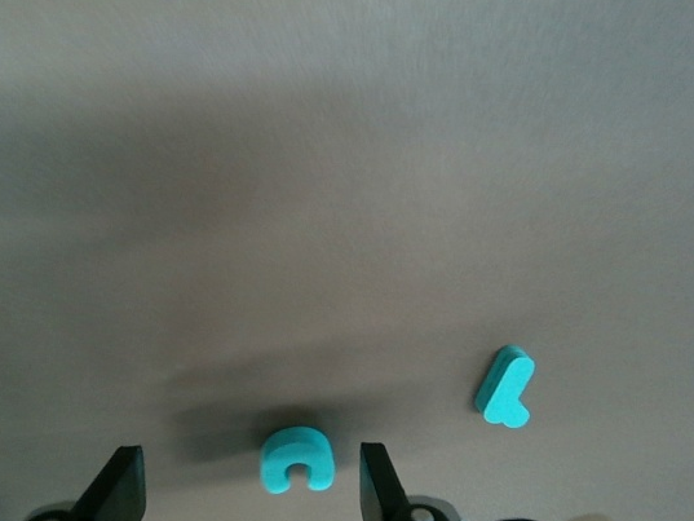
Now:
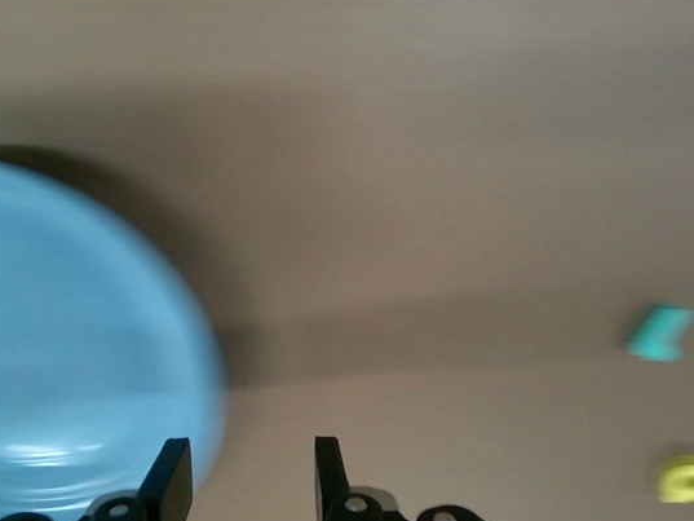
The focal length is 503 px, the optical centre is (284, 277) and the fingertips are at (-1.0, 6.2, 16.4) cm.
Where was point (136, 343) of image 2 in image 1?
out of view
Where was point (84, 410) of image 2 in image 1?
out of view
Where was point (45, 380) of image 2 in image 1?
out of view
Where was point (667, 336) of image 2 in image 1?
[511, 393]
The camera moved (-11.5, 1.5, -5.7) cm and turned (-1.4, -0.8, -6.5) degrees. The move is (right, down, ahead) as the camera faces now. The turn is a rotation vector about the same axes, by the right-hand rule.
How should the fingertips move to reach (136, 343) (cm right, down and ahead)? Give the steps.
Same point in image 1: out of view, so can't triangulate
Estimated depth ≈ 21.9 cm
Right of the camera = (x - centre x) · depth / focal length = (136 - 284) · 21.9 / 503 = -6.4 cm
Down from the camera = (y - centre y) · depth / focal length = (343 - 277) · 21.9 / 503 = 2.9 cm
Offset = (right, down, depth) - fingertips = (-6.4, 2.9, 21.9) - (-1.0, 6.2, 16.4) = (-5.4, -3.3, 5.5) cm
If I closed now, would that point be between the fingertips? no
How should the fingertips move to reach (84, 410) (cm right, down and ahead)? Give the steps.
Same point in image 1: out of view, so can't triangulate
Estimated depth ≈ 23.4 cm
Right of the camera = (x - centre x) · depth / focal length = (84 - 284) · 23.4 / 503 = -9.3 cm
Down from the camera = (y - centre y) · depth / focal length = (410 - 277) · 23.4 / 503 = 6.2 cm
Offset = (right, down, depth) - fingertips = (-9.3, 6.2, 23.4) - (-1.0, 6.2, 16.4) = (-8.3, 0.0, 7.0) cm
If I closed now, would that point be between the fingertips? no
